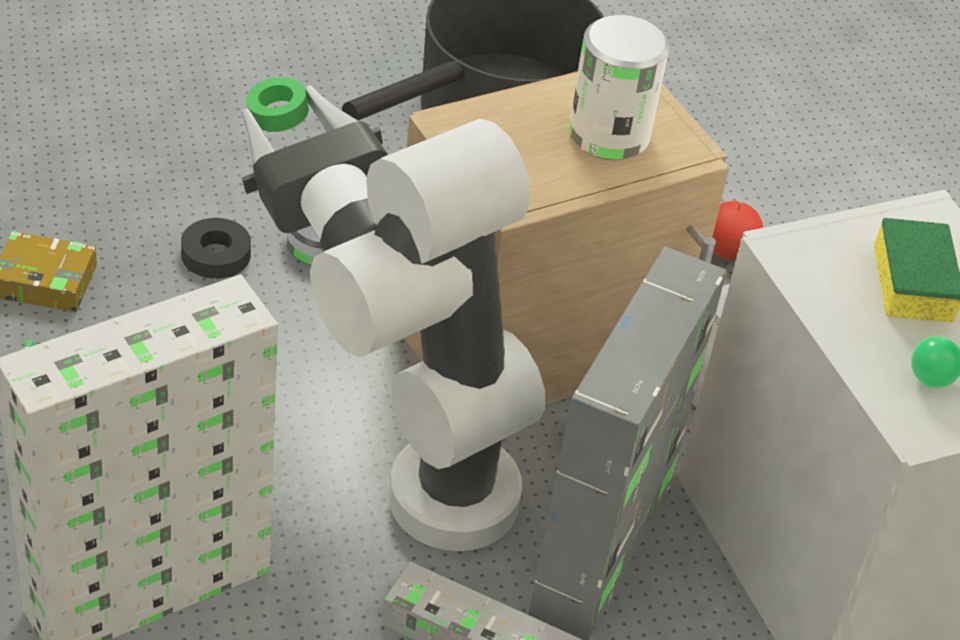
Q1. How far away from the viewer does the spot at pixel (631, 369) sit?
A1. 1.47 m

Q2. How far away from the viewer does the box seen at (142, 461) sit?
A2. 1.45 m

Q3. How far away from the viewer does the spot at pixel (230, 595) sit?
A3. 1.62 m

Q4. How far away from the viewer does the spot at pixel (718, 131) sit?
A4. 2.14 m

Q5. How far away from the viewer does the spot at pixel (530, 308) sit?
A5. 1.70 m

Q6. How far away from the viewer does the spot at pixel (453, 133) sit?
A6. 1.51 m

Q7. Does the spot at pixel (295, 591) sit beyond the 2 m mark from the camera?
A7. no

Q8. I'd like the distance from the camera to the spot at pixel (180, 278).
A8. 1.89 m

